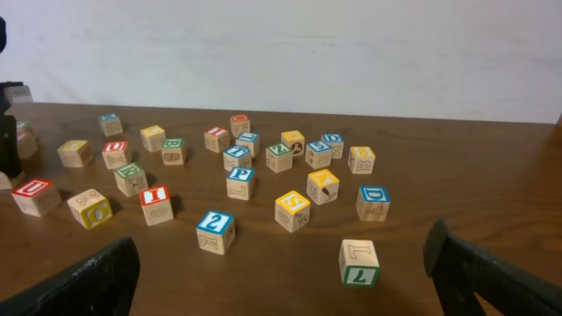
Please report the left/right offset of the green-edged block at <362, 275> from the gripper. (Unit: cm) right by 7 cm
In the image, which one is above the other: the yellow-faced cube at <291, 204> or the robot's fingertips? the yellow-faced cube at <291, 204>
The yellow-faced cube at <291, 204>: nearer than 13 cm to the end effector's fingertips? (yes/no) no
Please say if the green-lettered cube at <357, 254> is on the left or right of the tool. right
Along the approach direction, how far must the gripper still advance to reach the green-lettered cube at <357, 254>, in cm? 12 cm
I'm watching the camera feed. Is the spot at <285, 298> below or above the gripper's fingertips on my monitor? below
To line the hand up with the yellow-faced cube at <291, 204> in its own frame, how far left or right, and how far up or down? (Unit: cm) right by 1 cm; down by 11 cm
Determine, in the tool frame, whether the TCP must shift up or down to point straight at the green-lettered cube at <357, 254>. down
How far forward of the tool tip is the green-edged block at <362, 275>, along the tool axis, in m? 0.12 m
